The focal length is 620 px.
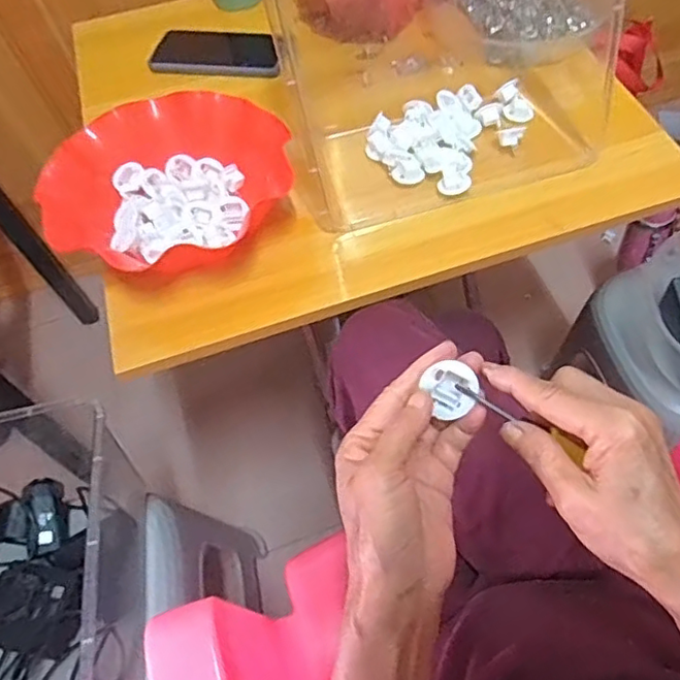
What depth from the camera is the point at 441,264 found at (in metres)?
0.59

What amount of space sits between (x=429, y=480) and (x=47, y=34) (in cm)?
99.0

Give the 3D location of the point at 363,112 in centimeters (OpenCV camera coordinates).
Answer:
(3.3, -26.4, 73.7)

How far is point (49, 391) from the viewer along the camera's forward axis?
1.30 m

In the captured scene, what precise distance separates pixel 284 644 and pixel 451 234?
0.42 m

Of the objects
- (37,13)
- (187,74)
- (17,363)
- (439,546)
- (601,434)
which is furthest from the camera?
(17,363)

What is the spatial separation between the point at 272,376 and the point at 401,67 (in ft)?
1.73

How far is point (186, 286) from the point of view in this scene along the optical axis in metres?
0.59

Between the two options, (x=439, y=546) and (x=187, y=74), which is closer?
(x=439, y=546)

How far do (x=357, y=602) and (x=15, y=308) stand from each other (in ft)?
4.07

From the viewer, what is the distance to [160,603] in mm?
643

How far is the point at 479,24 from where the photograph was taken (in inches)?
31.86

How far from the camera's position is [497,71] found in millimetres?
736

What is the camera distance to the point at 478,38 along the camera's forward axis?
77.6 cm

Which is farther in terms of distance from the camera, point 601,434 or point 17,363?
point 17,363

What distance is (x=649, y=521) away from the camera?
264 mm

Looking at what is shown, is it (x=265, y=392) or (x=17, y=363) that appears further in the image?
(x=17, y=363)

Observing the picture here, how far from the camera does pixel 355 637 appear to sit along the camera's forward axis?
0.29 meters

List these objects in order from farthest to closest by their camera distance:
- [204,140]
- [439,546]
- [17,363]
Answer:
[17,363] > [204,140] > [439,546]

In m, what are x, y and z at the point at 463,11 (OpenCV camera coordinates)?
(0.168, -0.430, 0.819)

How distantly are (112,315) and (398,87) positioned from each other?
16.96 inches

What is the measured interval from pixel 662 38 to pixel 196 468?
1415mm

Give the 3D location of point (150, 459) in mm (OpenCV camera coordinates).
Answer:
(-327, 216, 1144)
